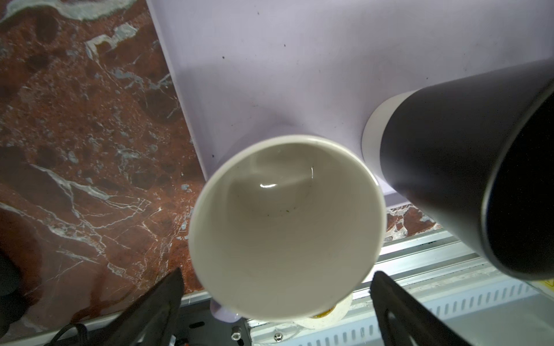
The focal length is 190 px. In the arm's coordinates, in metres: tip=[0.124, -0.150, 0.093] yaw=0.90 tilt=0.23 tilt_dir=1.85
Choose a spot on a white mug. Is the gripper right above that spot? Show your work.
White mug: at (275, 198)
Going straight down, the gripper lands at: (263, 205)
Offset right in the image ≈ 0.011 m
Offset up in the image ≈ 0.007 m
Image right, in the arm's axes = (cos(yaw), sin(yaw)) = (cos(0.90), sin(0.90)) = (0.622, 0.783)
Image up, in the arm's axes = (-sin(yaw), cos(yaw)) = (-0.783, 0.622)
Move = offset right · image right + offset up · image up = 0.011 · (0.622, 0.783) + 0.007 · (-0.783, 0.622) = (0.001, 0.013) m
Goal = tip + move = (0.124, -0.150) + (0.001, 0.013) = (0.125, -0.137) m
Length of the move = √(0.001² + 0.013²) = 0.013 m
Lined up (within 0.02 m)? 0.013 < 0.02, so yes
